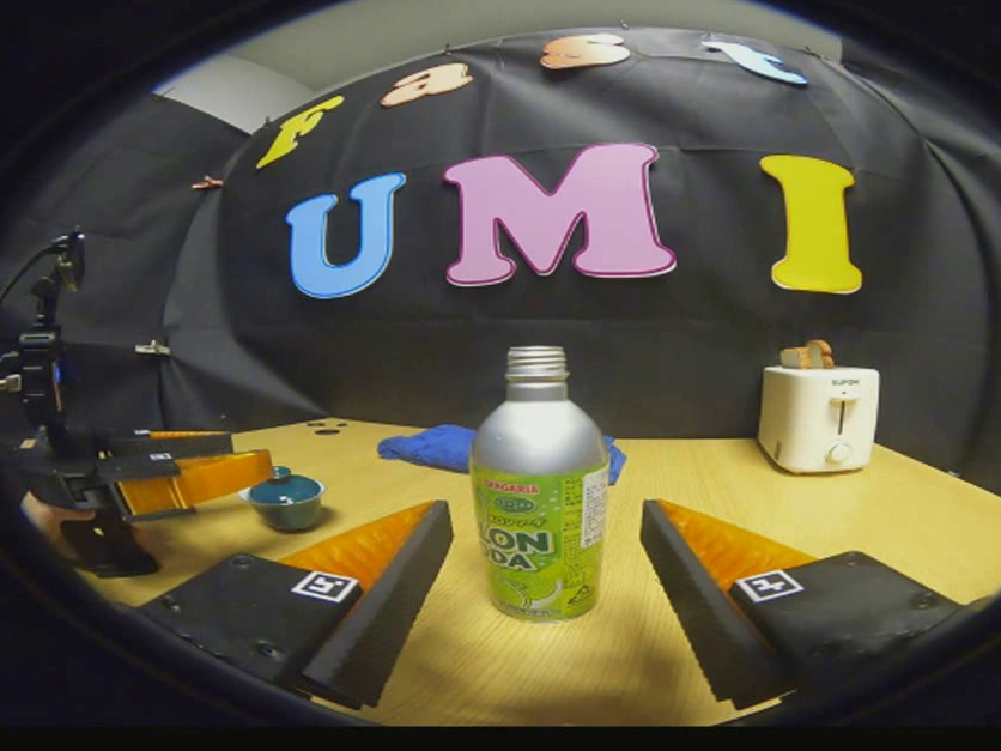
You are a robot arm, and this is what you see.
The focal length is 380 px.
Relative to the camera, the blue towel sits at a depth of 47.0 cm.
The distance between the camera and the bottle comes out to 15.8 cm.
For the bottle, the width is 6.2 cm.
